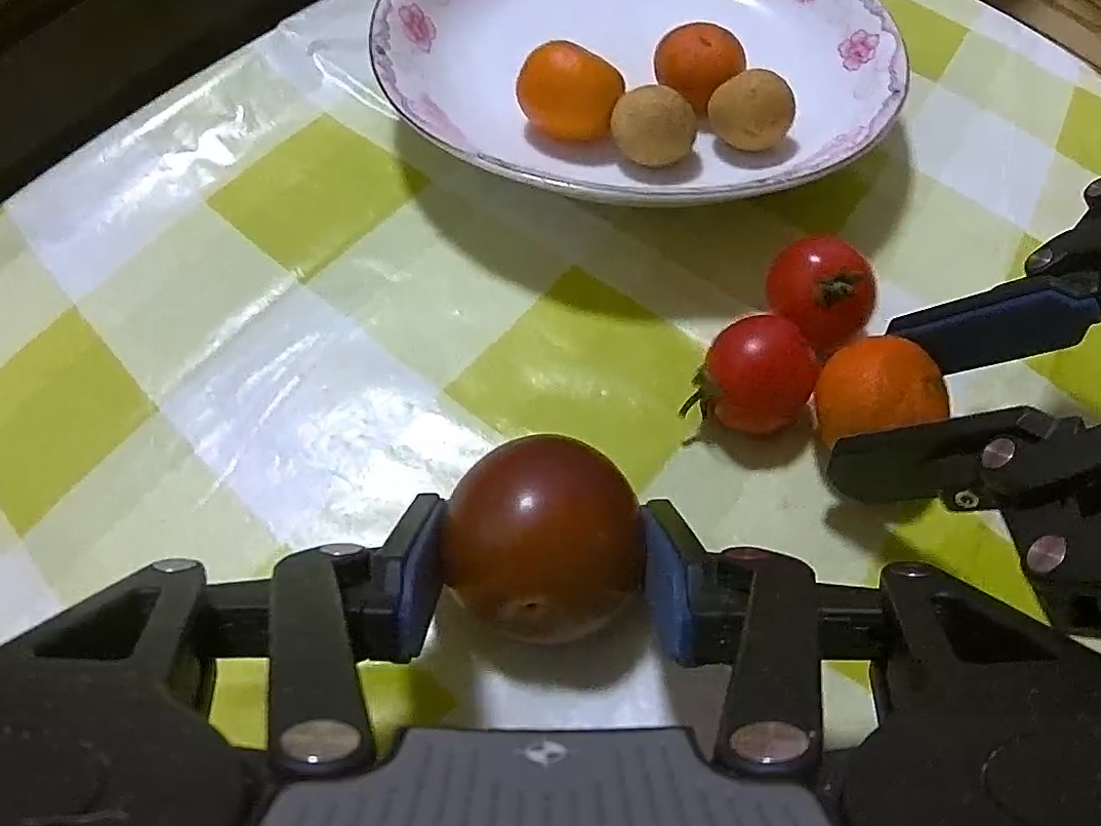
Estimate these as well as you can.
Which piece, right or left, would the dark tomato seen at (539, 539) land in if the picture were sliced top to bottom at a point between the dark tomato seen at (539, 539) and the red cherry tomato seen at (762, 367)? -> Left.
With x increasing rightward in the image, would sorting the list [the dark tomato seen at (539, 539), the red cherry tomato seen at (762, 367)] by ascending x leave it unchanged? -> Yes.
